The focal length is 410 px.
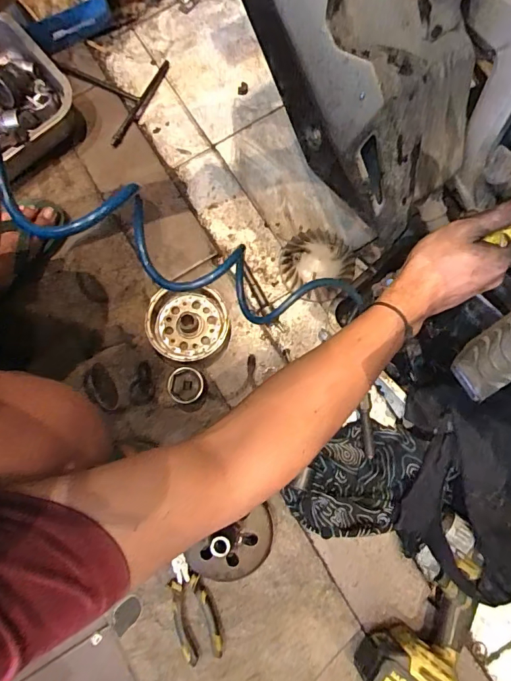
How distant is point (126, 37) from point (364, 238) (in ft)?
1.93

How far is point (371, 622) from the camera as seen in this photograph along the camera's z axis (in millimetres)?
575

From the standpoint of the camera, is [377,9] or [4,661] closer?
[4,661]

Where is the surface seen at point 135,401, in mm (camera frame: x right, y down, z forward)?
(-186, 94, 640)

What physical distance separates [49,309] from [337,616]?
2.077ft

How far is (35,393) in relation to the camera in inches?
9.98

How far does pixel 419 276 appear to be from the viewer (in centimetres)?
38.1

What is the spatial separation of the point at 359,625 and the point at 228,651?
0.19 m

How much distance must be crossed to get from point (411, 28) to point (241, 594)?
2.228 feet

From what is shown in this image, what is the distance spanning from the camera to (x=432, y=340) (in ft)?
2.12

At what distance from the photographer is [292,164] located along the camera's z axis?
2.349 ft

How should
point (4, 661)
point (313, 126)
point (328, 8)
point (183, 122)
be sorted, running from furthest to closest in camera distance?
point (183, 122)
point (313, 126)
point (328, 8)
point (4, 661)

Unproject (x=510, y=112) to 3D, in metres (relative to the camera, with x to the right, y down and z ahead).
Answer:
(0.230, -0.206, 0.373)

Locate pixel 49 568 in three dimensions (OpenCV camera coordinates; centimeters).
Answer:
(-10.5, 11.6, 21.0)

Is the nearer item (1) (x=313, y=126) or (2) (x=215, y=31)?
(1) (x=313, y=126)

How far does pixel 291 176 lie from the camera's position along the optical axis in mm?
712

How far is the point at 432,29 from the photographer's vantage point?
0.34 m

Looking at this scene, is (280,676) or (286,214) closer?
(280,676)

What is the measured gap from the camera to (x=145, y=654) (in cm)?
57.8

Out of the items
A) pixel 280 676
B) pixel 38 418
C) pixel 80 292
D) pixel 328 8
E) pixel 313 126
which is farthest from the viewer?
pixel 80 292

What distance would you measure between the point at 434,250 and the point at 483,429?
0.861ft

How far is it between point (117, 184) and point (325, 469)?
1.897 feet

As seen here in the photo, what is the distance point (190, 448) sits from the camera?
307 mm
